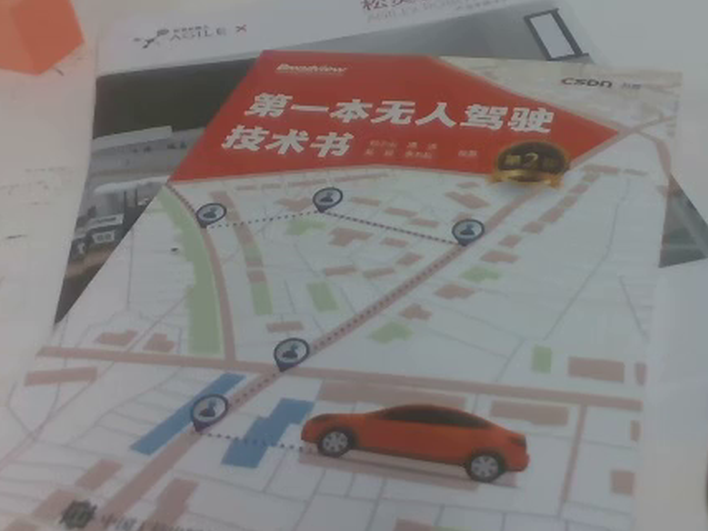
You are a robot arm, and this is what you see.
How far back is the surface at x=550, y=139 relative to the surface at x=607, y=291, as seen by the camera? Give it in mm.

60 mm

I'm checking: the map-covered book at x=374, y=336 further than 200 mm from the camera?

yes

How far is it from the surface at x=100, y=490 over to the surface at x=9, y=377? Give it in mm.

81 mm

